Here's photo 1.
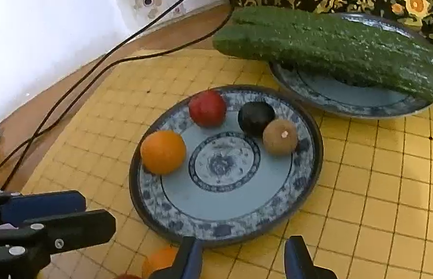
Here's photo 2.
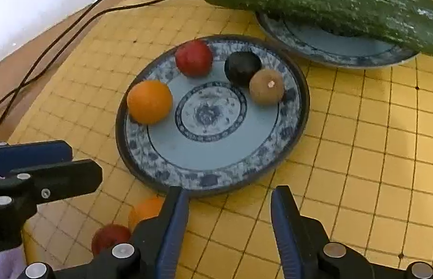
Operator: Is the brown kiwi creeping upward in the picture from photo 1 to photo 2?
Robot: Yes
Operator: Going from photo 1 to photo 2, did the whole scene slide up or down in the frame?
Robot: Up
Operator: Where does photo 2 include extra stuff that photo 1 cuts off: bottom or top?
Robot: Bottom
